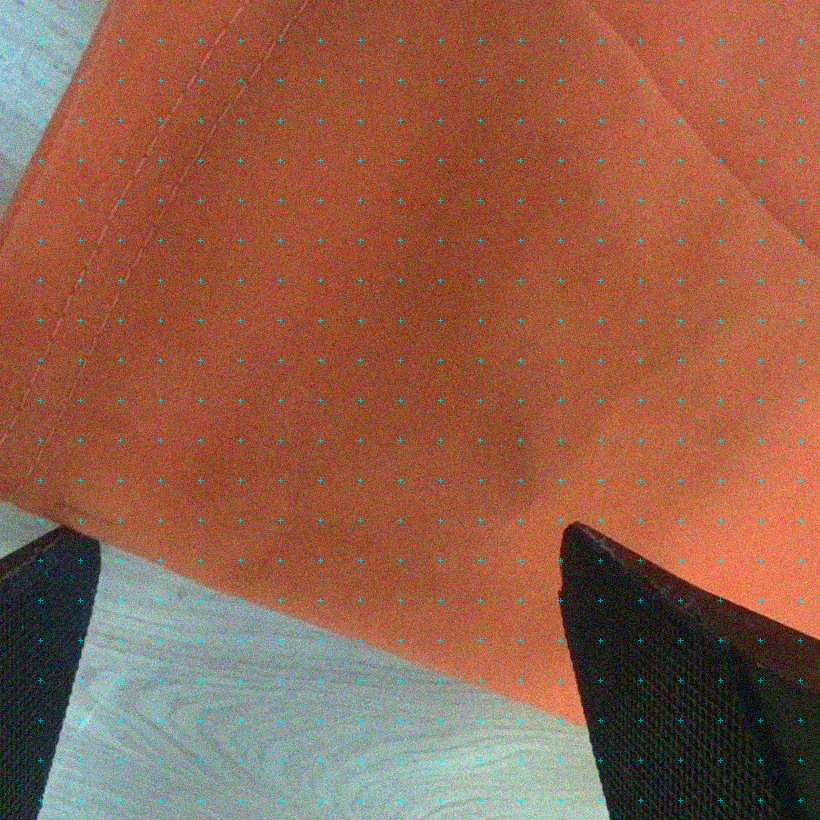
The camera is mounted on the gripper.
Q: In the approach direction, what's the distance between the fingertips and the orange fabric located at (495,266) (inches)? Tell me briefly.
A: Around 1.4 inches forward.
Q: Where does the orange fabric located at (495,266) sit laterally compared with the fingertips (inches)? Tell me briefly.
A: Something like 1.2 inches right.
